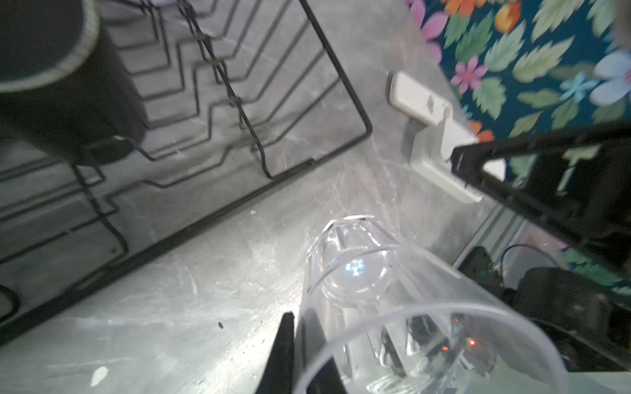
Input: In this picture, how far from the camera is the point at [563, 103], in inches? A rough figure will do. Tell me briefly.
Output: The point at [563, 103] has a depth from the camera of 15 inches.
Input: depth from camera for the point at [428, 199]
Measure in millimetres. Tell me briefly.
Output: The point at [428, 199] appears at a camera distance of 351 millimetres.
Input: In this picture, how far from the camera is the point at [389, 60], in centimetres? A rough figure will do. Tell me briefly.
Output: The point at [389, 60] is at a depth of 37 centimetres.
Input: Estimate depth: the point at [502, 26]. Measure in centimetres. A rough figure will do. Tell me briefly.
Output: From where the picture was taken, the point at [502, 26] is about 38 centimetres away.
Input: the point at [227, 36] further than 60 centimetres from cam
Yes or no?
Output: no
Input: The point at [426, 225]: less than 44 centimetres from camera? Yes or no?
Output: yes
